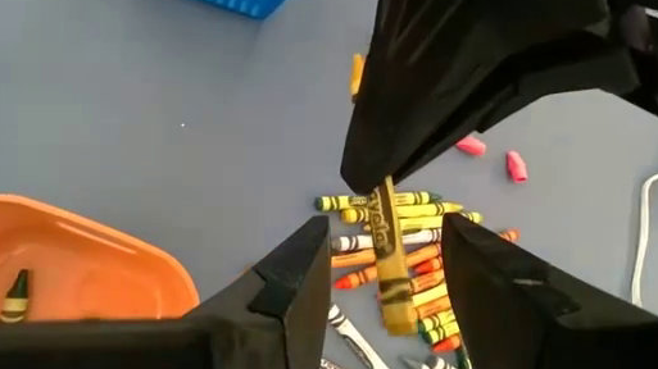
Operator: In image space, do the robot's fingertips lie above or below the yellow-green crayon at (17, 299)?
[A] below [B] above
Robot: [B] above
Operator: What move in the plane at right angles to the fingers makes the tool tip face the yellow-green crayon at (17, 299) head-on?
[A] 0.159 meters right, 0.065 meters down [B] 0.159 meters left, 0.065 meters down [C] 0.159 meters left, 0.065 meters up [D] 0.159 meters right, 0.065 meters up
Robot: [B] 0.159 meters left, 0.065 meters down
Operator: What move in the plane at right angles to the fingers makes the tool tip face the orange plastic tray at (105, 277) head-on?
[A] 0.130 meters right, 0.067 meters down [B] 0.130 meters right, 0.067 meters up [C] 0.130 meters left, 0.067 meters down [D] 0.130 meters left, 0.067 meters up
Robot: [C] 0.130 meters left, 0.067 meters down
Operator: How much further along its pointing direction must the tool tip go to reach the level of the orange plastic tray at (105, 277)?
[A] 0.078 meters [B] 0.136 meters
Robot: [A] 0.078 meters
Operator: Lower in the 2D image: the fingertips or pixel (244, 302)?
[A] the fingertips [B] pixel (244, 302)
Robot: [B] pixel (244, 302)
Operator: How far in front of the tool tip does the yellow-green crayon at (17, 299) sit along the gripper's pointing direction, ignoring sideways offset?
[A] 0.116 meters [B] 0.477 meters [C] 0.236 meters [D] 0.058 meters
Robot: [D] 0.058 meters
